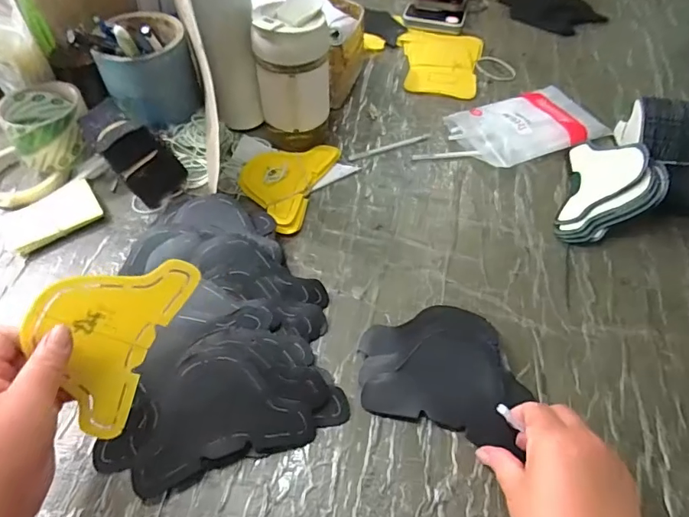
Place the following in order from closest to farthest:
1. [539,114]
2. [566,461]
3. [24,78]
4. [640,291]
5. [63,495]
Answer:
[566,461] → [63,495] → [640,291] → [24,78] → [539,114]

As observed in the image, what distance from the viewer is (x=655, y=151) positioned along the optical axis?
1.595 feet

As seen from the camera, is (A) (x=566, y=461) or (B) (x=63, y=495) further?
(B) (x=63, y=495)

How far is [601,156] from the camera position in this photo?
53.9cm

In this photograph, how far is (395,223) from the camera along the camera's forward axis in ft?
1.676

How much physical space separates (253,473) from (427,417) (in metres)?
0.143

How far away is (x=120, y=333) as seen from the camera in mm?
334

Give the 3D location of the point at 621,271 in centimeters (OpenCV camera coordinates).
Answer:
(27.8, 1.3, 47.2)

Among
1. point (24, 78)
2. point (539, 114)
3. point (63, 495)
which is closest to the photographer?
point (63, 495)

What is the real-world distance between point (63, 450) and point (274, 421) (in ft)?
0.545

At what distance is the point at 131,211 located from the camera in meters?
0.519

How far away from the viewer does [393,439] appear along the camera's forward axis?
377mm

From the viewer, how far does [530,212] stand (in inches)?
20.43

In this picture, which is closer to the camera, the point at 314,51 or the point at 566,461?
the point at 566,461

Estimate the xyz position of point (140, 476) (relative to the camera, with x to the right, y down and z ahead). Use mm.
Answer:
(-148, 158, 341)

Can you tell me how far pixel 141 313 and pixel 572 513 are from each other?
12.18 inches

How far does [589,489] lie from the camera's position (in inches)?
11.17

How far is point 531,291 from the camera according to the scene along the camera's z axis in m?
0.462

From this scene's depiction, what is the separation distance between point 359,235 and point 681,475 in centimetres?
33.8

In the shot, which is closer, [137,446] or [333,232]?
[137,446]

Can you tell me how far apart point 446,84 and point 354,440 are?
0.500 meters

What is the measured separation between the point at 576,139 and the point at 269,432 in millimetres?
488

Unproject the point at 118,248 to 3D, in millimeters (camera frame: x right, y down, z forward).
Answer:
(-236, -10, 493)
